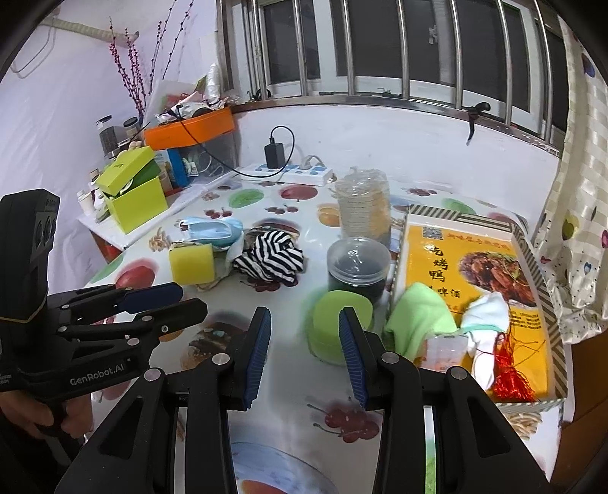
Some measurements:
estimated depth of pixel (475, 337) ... 17.1 centimeters.
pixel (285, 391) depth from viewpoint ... 19.2 centimeters.
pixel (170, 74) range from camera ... 59.9 centimeters.
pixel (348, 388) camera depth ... 18.9 centimeters.
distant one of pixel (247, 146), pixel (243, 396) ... Pixel (247, 146).
